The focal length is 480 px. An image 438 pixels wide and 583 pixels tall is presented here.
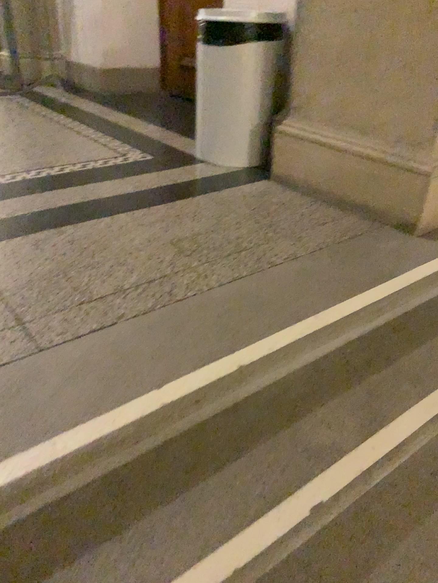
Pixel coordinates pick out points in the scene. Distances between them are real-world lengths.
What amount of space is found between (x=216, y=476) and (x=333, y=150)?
4.90ft

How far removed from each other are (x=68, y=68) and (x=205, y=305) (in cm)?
405

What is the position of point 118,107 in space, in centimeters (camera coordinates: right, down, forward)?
(-80, -144, 390)

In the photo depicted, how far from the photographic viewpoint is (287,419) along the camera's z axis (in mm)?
1258

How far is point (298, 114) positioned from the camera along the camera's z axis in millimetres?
2203

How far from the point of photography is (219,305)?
143 centimetres

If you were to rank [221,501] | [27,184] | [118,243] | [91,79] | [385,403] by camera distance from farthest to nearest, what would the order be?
[91,79], [27,184], [118,243], [385,403], [221,501]

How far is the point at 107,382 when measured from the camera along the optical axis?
112 cm

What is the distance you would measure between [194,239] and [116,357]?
0.72m

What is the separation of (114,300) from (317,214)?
3.36 feet

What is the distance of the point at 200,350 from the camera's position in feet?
4.06

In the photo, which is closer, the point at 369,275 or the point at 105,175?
the point at 369,275

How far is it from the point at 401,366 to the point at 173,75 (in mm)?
3695

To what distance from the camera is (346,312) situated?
142 cm

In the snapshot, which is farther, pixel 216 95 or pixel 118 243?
pixel 216 95

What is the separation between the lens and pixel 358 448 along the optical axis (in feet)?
3.86

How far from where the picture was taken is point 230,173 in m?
2.55

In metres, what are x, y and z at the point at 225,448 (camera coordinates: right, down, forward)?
(0.02, 0.40, 1.17)

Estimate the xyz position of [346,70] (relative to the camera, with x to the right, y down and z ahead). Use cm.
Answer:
(52, -86, 194)

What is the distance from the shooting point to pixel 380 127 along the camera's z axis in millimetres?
1882

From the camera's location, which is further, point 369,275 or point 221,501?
point 369,275

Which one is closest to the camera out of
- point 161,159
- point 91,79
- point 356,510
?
point 356,510

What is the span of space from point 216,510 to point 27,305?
0.78 metres
